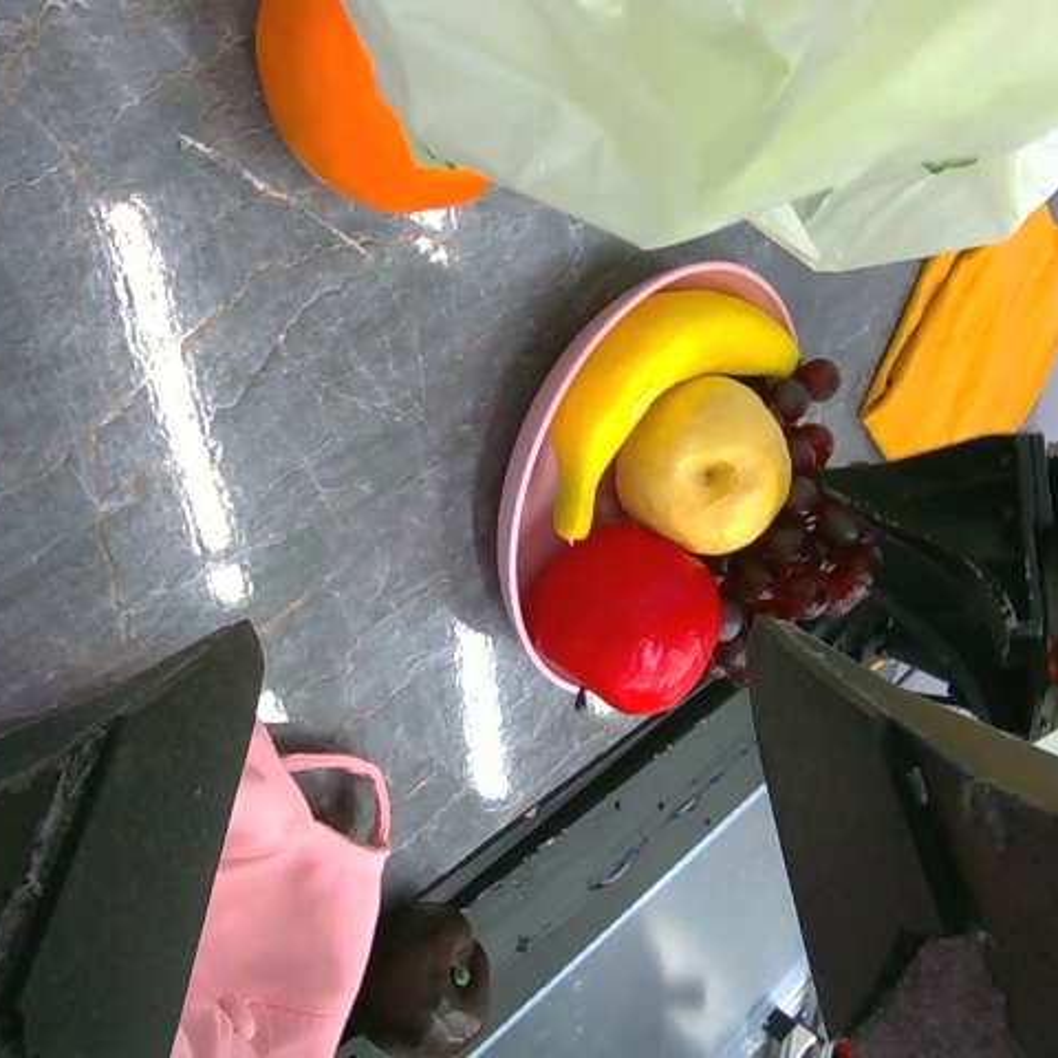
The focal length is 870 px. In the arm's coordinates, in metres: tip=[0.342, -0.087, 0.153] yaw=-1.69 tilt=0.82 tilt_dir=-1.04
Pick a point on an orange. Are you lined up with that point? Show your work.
Orange: at (333, 120)
Going straight down, the gripper lands at: (178, 441)
Offset right in the image ≈ 0.029 m
Offset up in the image ≈ 0.084 m
Image right, in the arm's axes = (cos(yaw), sin(yaw)) = (cos(-1.69), sin(-1.69)) = (-0.119, -0.993)
Image up, in the arm's axes = (-sin(yaw), cos(yaw)) = (0.993, -0.119)
Move = offset right × image right + offset up × image up = 0.029 × (-0.119, -0.993) + 0.084 × (0.993, -0.119) = (0.080, -0.039) m
Goal = tip + move = (0.342, -0.087) + (0.080, -0.039) = (0.422, -0.126) m
Distance to move = √(0.080² + (-0.039)²) = 0.089 m
Lined up (within 0.02 m)? 0.089 ≥ 0.02, so no
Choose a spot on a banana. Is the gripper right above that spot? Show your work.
Banana: at (682, 336)
Going straight down, the gripper lands at: (178, 441)
Offset right in the image ≈ 0.181 m
Offset up in the image ≈ 0.012 m
Image right, in the arm's axes = (cos(yaw), sin(yaw)) = (cos(-1.69), sin(-1.69)) = (-0.119, -0.993)
Image up, in the arm's axes = (-sin(yaw), cos(yaw)) = (0.993, -0.119)
Move = offset right × image right + offset up × image up = 0.181 × (-0.119, -0.993) + 0.012 × (0.993, -0.119) = (-0.010, -0.181) m
Goal = tip + move = (0.342, -0.087) + (-0.010, -0.181) = (0.332, -0.268) m
Distance to move = √((-0.010)² + (-0.181)²) = 0.181 m
Lined up (within 0.02 m)? 0.181 ≥ 0.02, so no
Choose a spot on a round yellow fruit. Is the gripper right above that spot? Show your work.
Round yellow fruit: at (702, 463)
Going straight down, the gripper lands at: (178, 441)
Offset right in the image ≈ 0.178 m
Offset up in the image ≈ -0.035 m
Image right, in the arm's axes = (cos(yaw), sin(yaw)) = (cos(-1.69), sin(-1.69)) = (-0.119, -0.993)
Image up, in the arm's axes = (-sin(yaw), cos(yaw)) = (0.993, -0.119)
Move = offset right × image right + offset up × image up = 0.178 × (-0.119, -0.993) + (-0.035) × (0.993, -0.119) = (-0.056, -0.173) m
Goal = tip + move = (0.342, -0.087) + (-0.056, -0.173) = (0.286, -0.260) m
Distance to move = √((-0.056)² + (-0.173)²) = 0.182 m
Lined up (within 0.02 m)? 0.182 ≥ 0.02, so no
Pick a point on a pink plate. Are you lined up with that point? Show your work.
Pink plate: at (530, 541)
Going straight down, the gripper lands at: (178, 441)
Offset right in the image ≈ 0.127 m
Offset up in the image ≈ -0.066 m
Image right, in the arm's axes = (cos(yaw), sin(yaw)) = (cos(-1.69), sin(-1.69)) = (-0.119, -0.993)
Image up, in the arm's axes = (-sin(yaw), cos(yaw)) = (0.993, -0.119)
Move = offset right × image right + offset up × image up = 0.127 × (-0.119, -0.993) + (-0.066) × (0.993, -0.119) = (-0.081, -0.118) m
Goal = tip + move = (0.342, -0.087) + (-0.081, -0.118) = (0.261, -0.205) m
Distance to move = √((-0.081)² + (-0.118)²) = 0.143 m
Lined up (within 0.02 m)? 0.143 ≥ 0.02, so no
